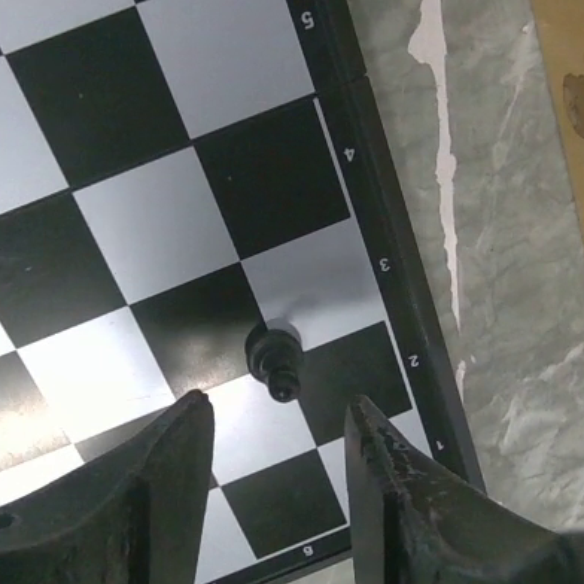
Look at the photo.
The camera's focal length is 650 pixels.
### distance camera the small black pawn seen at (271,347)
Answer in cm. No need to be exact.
18 centimetres

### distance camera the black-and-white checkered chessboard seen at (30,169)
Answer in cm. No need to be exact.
15 centimetres

